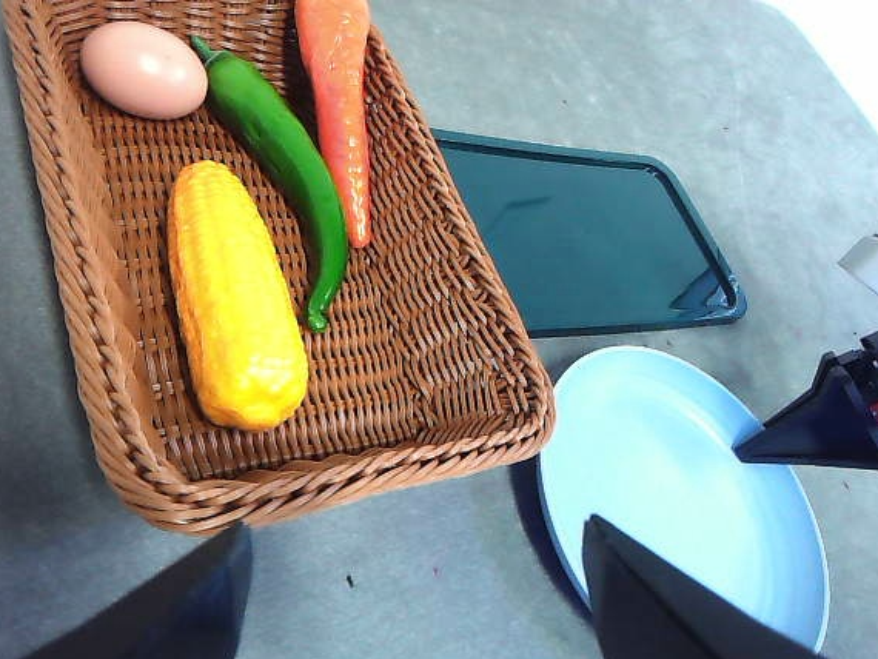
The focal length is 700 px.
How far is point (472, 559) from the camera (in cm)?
34.6
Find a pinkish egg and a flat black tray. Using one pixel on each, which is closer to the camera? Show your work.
Pinkish egg: at (144, 70), depth ≈ 35.6 cm
Flat black tray: at (578, 231), depth ≈ 52.4 cm
Depths: 35.6 < 52.4
Answer: pinkish egg
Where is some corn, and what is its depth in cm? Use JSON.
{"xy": [236, 294], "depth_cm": 28.9}
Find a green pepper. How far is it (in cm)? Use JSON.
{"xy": [287, 154], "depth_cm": 38.0}
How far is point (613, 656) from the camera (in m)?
0.106
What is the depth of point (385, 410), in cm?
35.1
